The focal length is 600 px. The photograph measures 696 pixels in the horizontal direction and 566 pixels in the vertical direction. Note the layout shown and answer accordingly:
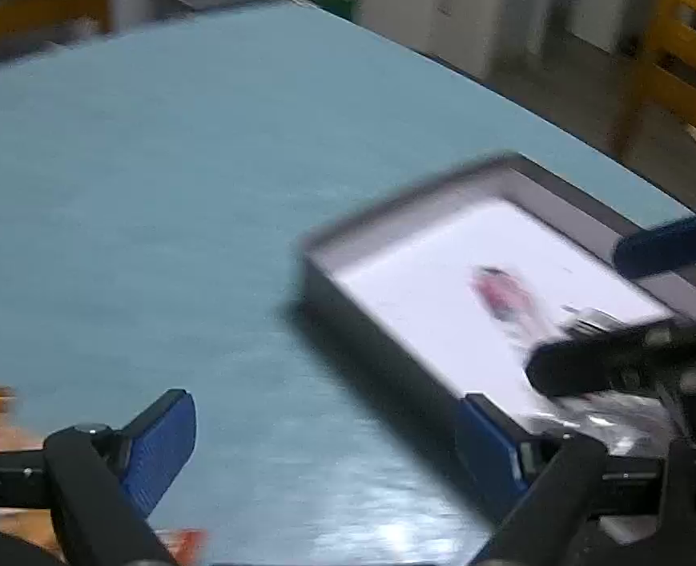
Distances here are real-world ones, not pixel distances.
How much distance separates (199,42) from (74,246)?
340 millimetres

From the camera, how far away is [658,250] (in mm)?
186

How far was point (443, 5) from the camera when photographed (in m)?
2.252

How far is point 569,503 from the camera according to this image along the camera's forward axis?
0.244 ft

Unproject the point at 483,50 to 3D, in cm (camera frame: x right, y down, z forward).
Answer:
(55.8, -93.2, 221.7)

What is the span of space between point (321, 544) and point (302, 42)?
531mm

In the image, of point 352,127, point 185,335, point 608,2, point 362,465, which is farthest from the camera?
point 608,2

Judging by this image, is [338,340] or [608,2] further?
[608,2]

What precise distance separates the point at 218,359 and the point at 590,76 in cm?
268.7

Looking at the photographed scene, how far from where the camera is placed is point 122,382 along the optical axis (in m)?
0.266

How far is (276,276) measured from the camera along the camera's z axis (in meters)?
0.331

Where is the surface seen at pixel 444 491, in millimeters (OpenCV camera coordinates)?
(42, 91, 244)

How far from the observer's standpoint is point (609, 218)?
1.146 ft

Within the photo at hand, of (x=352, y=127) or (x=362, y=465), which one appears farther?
(x=352, y=127)

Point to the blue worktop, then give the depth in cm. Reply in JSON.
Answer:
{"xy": [69, 222], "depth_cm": 34.7}

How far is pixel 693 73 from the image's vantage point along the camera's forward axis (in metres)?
1.009

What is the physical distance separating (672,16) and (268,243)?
3.339 feet

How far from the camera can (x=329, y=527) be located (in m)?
0.227
